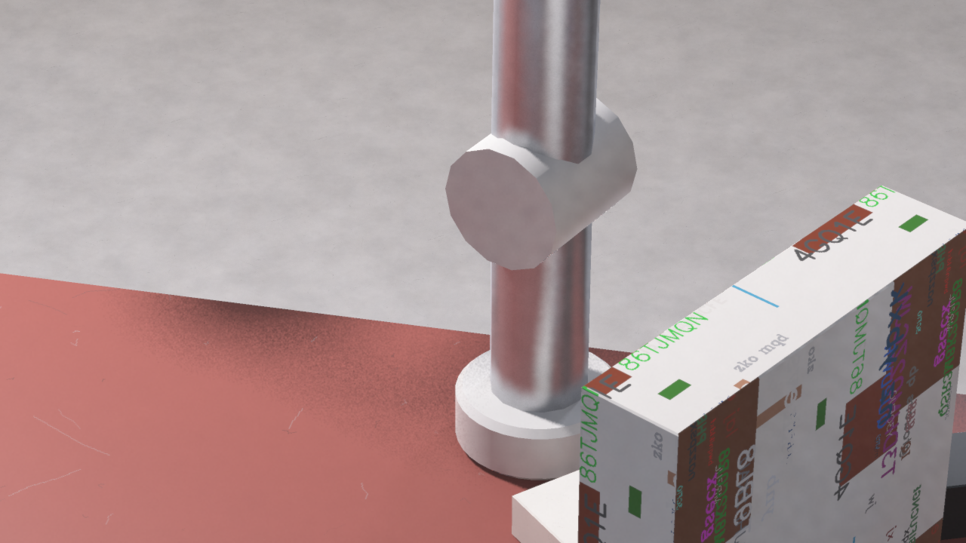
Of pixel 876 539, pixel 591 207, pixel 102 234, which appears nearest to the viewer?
pixel 876 539

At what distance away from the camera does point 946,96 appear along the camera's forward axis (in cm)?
388.8

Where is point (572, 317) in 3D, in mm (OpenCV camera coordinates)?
(48, 25, 1621)

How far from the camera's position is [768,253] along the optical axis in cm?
357.6

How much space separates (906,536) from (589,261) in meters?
0.30

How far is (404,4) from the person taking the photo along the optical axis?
4.09 meters

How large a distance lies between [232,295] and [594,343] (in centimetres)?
43.0

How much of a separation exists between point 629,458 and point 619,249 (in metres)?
2.37

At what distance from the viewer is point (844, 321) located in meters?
1.26

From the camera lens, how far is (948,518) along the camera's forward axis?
1.60 meters

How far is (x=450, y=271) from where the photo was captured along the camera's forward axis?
354.2 cm

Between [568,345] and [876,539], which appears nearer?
[876,539]

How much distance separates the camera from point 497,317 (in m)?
1.63

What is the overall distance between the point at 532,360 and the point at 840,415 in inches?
14.33

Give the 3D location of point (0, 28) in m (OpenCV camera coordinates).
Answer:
(-0.650, -0.328, 4.036)

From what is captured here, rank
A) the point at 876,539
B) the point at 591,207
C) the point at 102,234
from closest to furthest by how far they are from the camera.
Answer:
the point at 876,539, the point at 591,207, the point at 102,234

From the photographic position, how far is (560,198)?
155.2cm

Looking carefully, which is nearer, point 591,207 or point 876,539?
point 876,539

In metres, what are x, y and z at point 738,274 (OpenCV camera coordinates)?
(0.301, 0.004, 3.537)

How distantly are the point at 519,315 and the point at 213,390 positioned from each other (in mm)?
211

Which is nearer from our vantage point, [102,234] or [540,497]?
[540,497]

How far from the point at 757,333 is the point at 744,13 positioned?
9.394 ft

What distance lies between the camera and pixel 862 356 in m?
1.28
